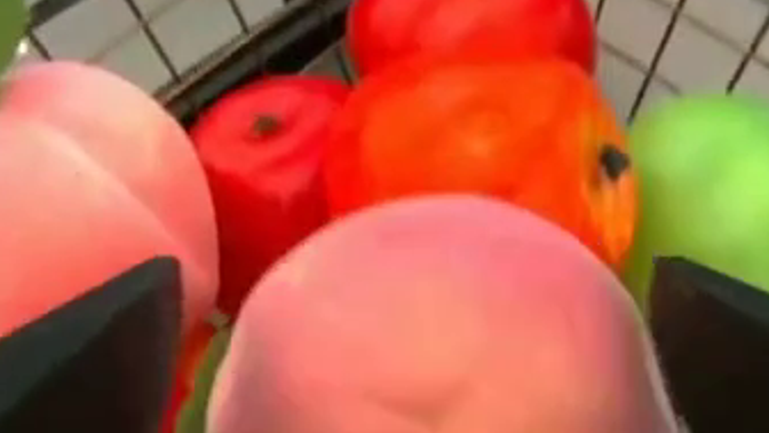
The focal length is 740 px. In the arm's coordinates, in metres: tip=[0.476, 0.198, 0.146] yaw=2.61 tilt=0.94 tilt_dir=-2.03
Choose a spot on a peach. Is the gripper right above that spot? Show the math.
Peach: at (445, 427)
Spot straight below the gripper: (415, 299)
Gap right in the image ≈ 0.003 m
Gap up in the image ≈ -0.020 m
Image right, in the arm's axes = (cos(yaw), sin(yaw)) = (cos(2.61), sin(2.61)) = (-0.862, 0.507)
Image up, in the arm's axes = (-sin(yaw), cos(yaw)) = (-0.507, -0.862)
Move = gap right × image right + gap up × image up = 0.003 × (-0.862, 0.507) + (-0.020) × (-0.507, -0.862) = (0.008, 0.019) m
Goal = tip + move = (0.476, 0.198) + (0.008, 0.019) = (0.484, 0.217) m
Length of the move = √(0.008² + 0.019²) = 0.021 m
Lined up (within 0.02 m)? 0.021 ≥ 0.02, so no
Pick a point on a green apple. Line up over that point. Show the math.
Green apple: at (765, 207)
Spot straight below the gripper: (415, 299)
Gap right in the image ≈ 0.078 m
Gap up in the image ≈ 0.040 m
Image right, in the arm's axes = (cos(yaw), sin(yaw)) = (cos(2.61), sin(2.61)) = (-0.862, 0.507)
Image up, in the arm's axes = (-sin(yaw), cos(yaw)) = (-0.507, -0.862)
Move = gap right × image right + gap up × image up = 0.078 × (-0.862, 0.507) + 0.040 × (-0.507, -0.862) = (-0.088, 0.005) m
Goal = tip + move = (0.476, 0.198) + (-0.088, 0.005) = (0.388, 0.203) m
Length of the move = √((-0.088)² + 0.005²) = 0.088 m
Lined up already (within 0.02 m)? 0.088 ≥ 0.02, so no
